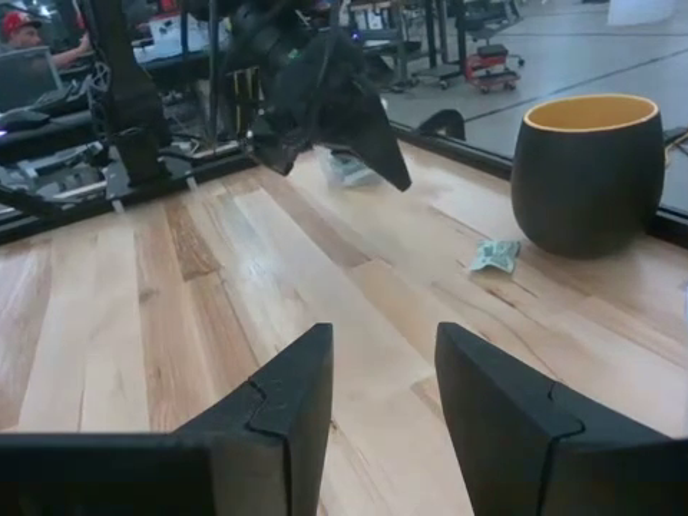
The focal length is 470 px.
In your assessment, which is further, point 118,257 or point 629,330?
point 118,257

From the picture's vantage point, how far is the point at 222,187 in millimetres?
676

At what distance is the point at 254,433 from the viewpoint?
0.190 ft

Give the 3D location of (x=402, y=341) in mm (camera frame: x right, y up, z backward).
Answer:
(40, -58, -321)

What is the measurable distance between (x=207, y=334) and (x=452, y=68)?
4.098 m

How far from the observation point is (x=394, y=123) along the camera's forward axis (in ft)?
2.421

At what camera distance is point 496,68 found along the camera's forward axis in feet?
12.490

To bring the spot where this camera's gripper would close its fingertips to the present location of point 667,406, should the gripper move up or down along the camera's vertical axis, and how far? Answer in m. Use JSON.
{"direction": "down", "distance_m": 0.059}

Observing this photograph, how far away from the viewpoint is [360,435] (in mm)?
262

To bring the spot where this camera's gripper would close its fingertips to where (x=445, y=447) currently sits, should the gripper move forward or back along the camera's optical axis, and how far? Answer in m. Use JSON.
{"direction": "forward", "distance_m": 0.136}

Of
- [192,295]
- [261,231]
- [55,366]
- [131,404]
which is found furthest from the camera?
[261,231]

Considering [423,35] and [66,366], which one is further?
[423,35]

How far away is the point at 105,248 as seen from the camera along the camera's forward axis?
0.560 m

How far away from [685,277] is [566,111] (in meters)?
0.151

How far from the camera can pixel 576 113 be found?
0.368 m

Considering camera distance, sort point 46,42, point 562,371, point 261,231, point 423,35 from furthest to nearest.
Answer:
point 423,35, point 46,42, point 261,231, point 562,371

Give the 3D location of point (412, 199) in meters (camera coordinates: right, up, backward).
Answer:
(0.076, 0.065, -0.520)

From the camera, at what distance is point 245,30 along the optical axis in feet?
1.284

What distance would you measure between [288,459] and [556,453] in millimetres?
34

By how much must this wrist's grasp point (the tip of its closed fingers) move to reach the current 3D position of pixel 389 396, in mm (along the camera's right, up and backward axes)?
(17, -65, -173)

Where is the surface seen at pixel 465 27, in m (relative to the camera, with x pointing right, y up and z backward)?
(0.998, 1.900, -3.831)

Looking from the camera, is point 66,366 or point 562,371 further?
point 66,366

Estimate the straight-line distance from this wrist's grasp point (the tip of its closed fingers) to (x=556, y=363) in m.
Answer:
0.213

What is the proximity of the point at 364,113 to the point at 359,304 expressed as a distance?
0.486 feet

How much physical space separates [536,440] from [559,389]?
0.042ft

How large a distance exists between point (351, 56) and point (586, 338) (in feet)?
0.785

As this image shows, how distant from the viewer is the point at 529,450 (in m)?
0.064
